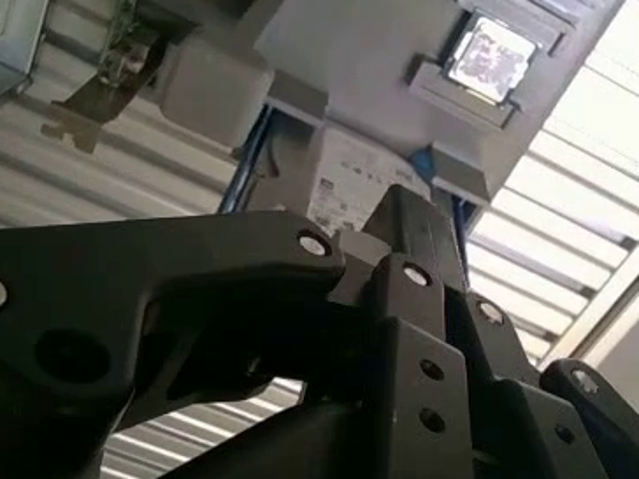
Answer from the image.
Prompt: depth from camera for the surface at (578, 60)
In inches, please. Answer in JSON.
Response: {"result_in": 13.2}

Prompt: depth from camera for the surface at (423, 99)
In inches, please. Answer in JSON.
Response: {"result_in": 13.8}

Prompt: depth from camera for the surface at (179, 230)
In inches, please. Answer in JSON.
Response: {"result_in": 3.9}

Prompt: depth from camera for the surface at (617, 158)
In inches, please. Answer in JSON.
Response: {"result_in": 14.5}

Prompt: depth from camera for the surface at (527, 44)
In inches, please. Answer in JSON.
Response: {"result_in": 12.6}

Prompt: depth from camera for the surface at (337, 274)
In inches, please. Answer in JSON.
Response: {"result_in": 4.4}

